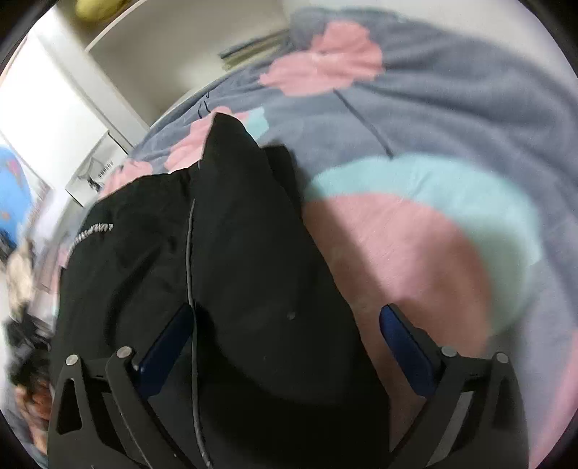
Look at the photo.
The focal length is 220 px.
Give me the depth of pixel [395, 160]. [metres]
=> 0.168
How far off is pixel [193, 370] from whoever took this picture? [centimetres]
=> 9.8
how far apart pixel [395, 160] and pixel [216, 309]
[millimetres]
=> 180
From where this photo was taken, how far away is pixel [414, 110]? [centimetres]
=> 18.1
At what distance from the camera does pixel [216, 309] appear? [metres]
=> 0.118
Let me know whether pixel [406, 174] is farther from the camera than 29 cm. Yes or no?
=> No.
